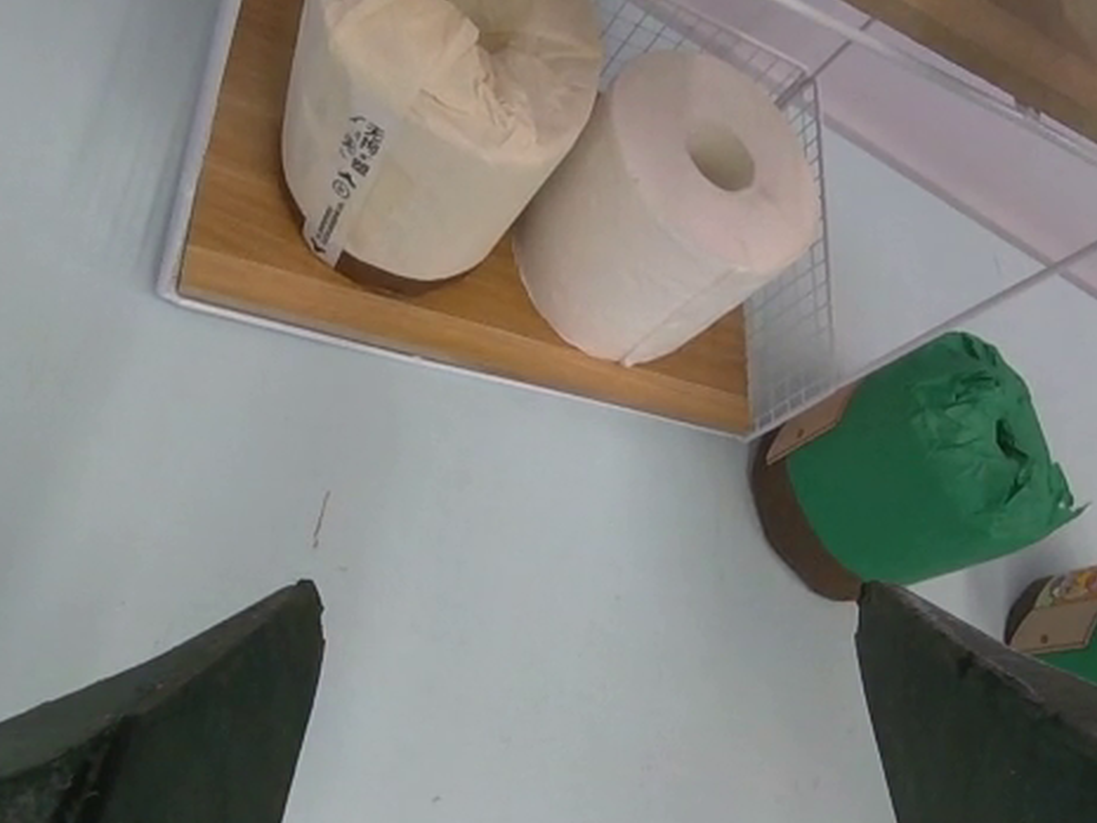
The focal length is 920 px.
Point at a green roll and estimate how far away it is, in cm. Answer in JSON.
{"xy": [935, 479], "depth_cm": 41.8}
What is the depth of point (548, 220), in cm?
42.6
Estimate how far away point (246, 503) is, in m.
0.37
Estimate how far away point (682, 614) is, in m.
0.46
